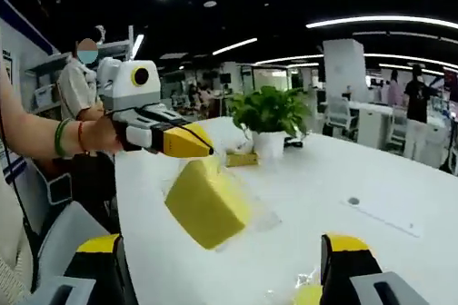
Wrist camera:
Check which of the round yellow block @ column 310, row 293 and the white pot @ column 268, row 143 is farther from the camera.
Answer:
The white pot, it's more distant.
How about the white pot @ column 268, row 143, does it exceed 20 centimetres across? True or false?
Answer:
false
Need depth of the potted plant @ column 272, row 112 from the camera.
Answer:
The depth is 72.9 centimetres.
